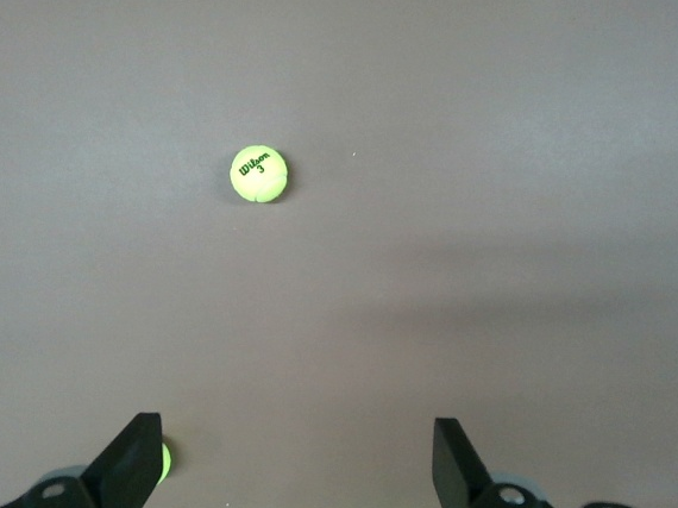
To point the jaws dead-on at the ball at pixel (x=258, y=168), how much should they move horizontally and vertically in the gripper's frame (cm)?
7.0cm left, then 14.6cm up

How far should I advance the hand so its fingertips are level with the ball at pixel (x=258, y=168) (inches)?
15.3in

